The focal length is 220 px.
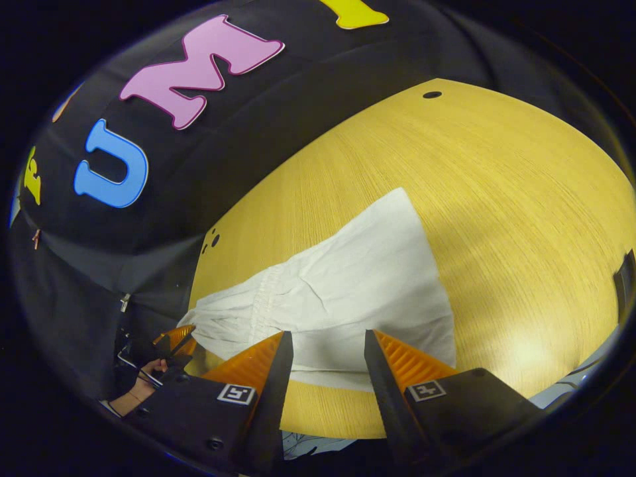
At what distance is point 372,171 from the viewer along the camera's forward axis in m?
0.343

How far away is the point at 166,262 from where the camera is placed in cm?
77.8

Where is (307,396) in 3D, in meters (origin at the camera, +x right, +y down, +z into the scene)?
(-0.016, 0.226, 0.197)

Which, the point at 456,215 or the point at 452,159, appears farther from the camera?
the point at 452,159

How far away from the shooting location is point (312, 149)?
0.550 meters

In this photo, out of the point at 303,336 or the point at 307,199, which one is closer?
the point at 303,336

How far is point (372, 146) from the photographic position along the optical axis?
0.383m

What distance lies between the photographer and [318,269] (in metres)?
0.275

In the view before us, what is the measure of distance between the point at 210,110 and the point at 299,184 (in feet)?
1.108

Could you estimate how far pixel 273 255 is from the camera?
0.403 metres

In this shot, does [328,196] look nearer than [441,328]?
No

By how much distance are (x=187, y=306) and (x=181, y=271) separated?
7.51 inches

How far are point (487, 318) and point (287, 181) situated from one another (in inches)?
20.79

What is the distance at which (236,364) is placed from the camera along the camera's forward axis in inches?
3.77

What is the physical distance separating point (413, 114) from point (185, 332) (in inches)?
27.82

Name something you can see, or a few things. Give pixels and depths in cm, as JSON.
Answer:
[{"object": "yellow wooden table", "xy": [495, 185], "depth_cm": 18.1}]

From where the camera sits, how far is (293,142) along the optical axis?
56.0 cm

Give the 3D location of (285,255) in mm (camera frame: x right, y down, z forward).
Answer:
(-59, 34, 376)
